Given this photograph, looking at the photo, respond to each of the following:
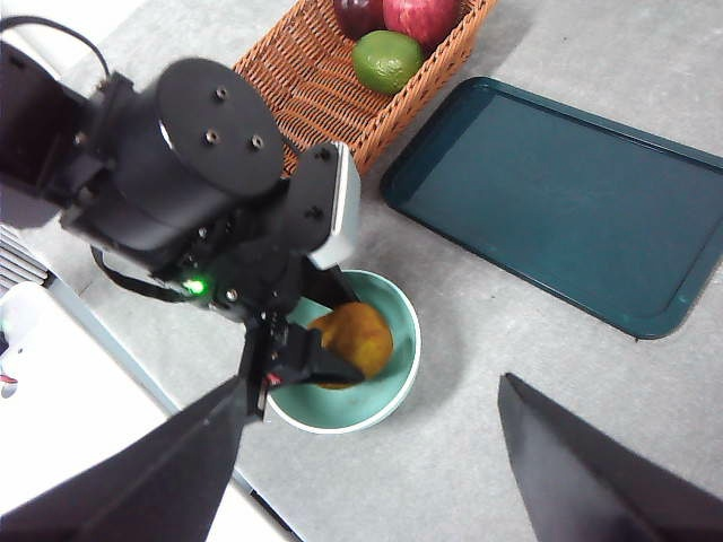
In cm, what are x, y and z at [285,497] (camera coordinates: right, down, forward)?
(-6.2, 16.7, 37.5)

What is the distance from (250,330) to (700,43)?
18.44 inches

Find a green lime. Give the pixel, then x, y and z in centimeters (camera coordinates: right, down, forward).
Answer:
(389,60), at (1.7, -19.1, 46.6)

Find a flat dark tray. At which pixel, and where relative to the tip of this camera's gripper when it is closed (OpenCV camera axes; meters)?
(565, 203), offset (0.158, -0.083, 0.294)

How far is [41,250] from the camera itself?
1.841ft

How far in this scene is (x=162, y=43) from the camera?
0.68 meters

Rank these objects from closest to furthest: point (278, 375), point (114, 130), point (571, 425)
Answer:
point (571, 425), point (114, 130), point (278, 375)

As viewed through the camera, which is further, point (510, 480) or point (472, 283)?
point (472, 283)

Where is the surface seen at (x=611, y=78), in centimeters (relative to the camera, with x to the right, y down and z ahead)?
(22.0, -17.4, 46.6)

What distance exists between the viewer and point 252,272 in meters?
0.27

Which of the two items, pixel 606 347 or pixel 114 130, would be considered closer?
pixel 114 130

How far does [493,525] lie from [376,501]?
7.9 centimetres

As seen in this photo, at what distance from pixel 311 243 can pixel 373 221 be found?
0.727ft

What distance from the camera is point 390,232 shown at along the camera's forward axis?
45.5cm

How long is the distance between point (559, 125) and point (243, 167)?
33.9cm

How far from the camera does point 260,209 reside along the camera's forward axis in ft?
0.86

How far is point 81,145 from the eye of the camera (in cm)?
20.2

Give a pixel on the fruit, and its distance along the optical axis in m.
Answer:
[350,340], 0.344 m

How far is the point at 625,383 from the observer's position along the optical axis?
0.35 meters

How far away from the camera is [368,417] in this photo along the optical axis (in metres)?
0.34

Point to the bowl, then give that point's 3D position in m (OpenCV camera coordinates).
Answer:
(402, 364), at (0.023, 0.068, 0.363)
